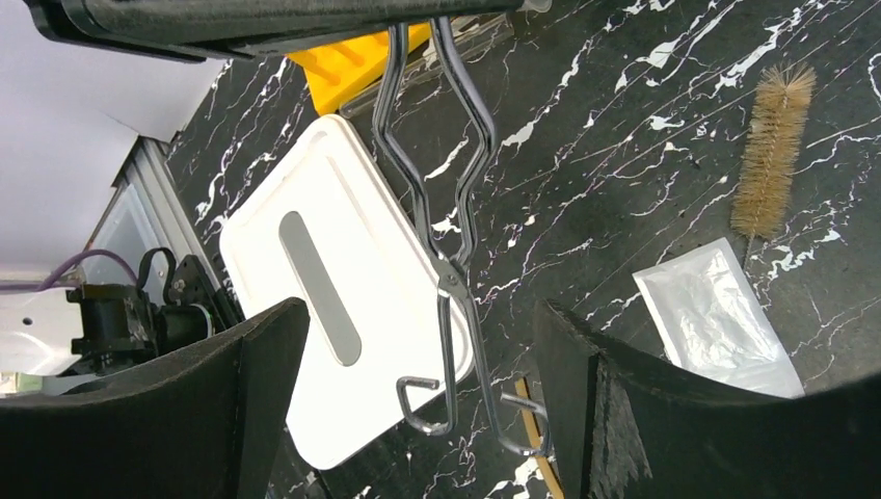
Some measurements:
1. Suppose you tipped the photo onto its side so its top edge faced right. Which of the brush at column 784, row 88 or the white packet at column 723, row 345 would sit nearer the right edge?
the brush
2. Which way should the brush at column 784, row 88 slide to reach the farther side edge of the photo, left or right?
left
